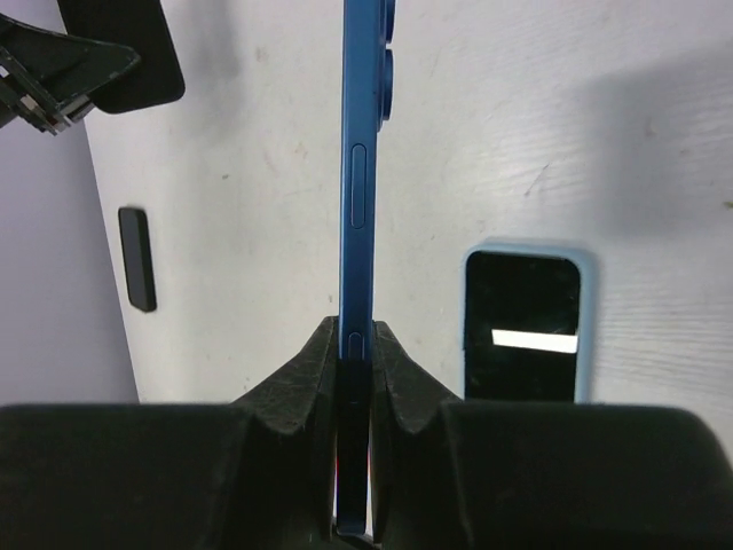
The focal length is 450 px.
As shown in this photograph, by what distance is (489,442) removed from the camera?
32 mm

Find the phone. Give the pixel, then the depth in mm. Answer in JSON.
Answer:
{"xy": [357, 206], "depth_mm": 102}

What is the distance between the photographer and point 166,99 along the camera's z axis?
388mm

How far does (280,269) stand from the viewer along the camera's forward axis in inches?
16.83

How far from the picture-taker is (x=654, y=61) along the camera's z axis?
0.205 metres

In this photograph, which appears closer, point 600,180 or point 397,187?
point 600,180

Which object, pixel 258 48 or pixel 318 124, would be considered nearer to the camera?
pixel 318 124

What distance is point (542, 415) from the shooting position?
3.3 centimetres

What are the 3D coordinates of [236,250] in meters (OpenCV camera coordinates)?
(-0.134, -0.024, 0.474)

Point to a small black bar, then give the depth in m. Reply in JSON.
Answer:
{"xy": [138, 258], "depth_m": 0.629}

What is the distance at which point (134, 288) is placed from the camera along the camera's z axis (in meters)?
0.661

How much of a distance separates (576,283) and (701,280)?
0.053 meters

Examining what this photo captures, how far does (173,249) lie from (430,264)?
0.393m

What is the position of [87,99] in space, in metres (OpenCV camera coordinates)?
(-0.227, -0.143, 0.365)

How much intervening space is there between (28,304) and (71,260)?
0.092 m

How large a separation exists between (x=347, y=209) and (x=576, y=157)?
0.181 metres

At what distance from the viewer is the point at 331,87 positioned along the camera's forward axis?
0.343 metres

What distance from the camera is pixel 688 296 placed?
21.2 cm

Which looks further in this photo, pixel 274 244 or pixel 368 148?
pixel 274 244
